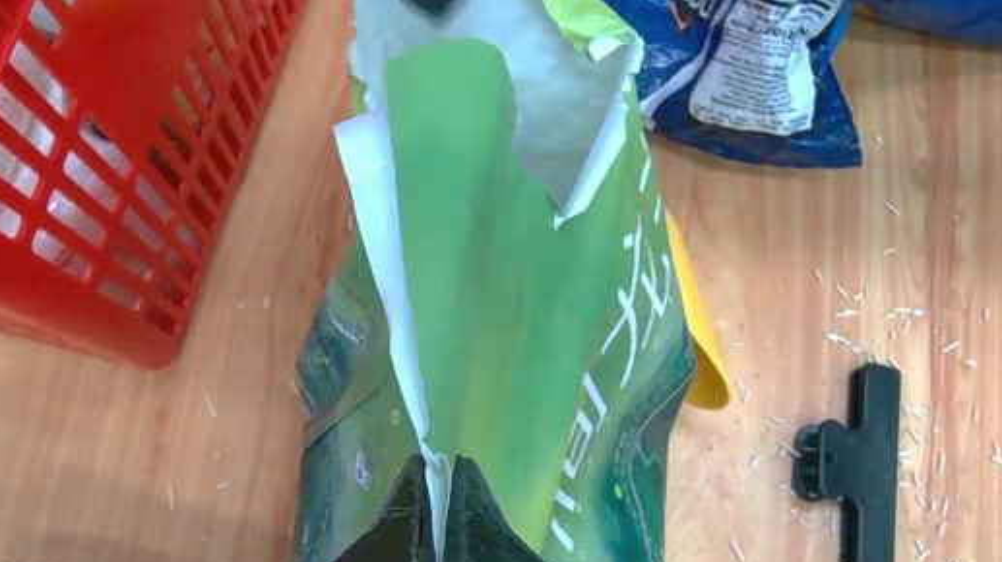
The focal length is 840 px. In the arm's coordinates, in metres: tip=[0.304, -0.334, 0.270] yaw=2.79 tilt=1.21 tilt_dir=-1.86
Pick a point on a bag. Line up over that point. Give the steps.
Bag: pixel (504, 351)
Where the gripper would land: (441, 476)
Gap right in the image ≈ 0.011 m
Gap up in the image ≈ 0.024 m
Image right, in the arm's axes = (cos(yaw), sin(yaw)) = (cos(2.79), sin(2.79)) = (-0.939, 0.344)
Image up, in the arm's axes = (-sin(yaw), cos(yaw)) = (-0.344, -0.939)
Move = gap right * image right + gap up * image up = 0.011 * (-0.939, 0.344) + 0.024 * (-0.344, -0.939) = (-0.019, -0.019) m
Target = tip + move = (0.304, -0.334) + (-0.019, -0.019) = (0.285, -0.353) m
Distance to move = sqrt((-0.019)^2 + (-0.019)^2) = 0.027 m
Lined up before moving (within 0.02 m)? 0.027 >= 0.02, so no
